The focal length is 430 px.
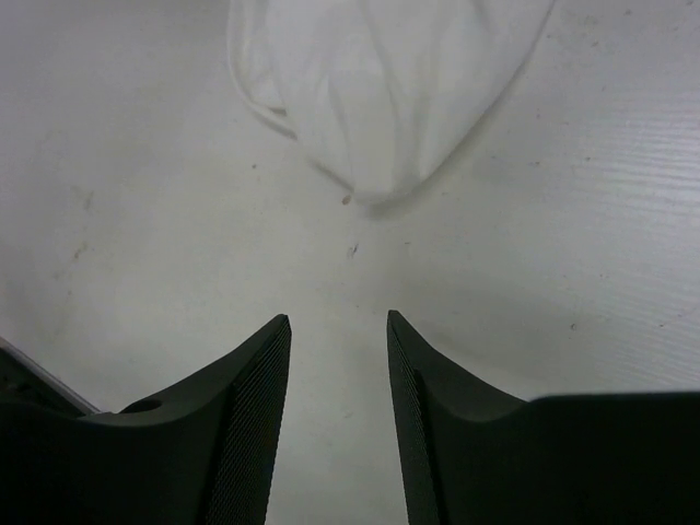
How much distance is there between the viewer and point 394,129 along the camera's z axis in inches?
8.54

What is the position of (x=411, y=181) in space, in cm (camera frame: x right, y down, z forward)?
(2.9, -4.2, 21.2)

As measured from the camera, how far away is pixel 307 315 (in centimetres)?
24.5

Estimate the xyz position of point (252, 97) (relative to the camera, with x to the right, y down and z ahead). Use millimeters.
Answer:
(-62, -104, 265)

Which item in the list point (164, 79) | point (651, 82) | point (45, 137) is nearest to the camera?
point (651, 82)

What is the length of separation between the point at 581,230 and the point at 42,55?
48.1 centimetres

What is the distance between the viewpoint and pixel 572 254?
0.18 m

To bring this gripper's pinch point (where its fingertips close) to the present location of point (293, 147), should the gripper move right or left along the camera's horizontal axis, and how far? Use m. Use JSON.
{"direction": "left", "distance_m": 0.029}

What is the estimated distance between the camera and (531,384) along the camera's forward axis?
185 mm

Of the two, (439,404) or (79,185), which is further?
(79,185)

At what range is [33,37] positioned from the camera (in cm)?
40.7

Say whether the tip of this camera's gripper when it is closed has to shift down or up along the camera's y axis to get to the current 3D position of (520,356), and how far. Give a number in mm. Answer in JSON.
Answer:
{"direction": "down", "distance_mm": 20}

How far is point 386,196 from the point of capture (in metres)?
0.22

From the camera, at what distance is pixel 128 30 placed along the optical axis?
0.33 metres

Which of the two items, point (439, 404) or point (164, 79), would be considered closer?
point (439, 404)

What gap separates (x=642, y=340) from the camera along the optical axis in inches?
6.49

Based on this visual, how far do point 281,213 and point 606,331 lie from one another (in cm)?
17.5

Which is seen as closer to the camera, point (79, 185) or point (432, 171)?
point (432, 171)

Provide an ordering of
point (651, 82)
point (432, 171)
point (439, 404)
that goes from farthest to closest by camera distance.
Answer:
point (432, 171) → point (651, 82) → point (439, 404)

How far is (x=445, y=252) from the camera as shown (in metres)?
0.20

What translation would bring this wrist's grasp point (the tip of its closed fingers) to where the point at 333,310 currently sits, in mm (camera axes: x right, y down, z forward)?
(-5, 5, 87)

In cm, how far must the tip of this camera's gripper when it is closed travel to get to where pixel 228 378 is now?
6.3

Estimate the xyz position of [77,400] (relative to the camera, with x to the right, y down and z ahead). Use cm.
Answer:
(-23.5, 11.5, 36.4)

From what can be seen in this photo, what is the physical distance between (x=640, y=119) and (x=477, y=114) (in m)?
0.06

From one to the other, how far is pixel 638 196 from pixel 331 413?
0.586 ft

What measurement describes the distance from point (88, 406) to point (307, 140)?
29.7cm

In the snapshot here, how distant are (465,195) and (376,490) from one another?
0.516ft
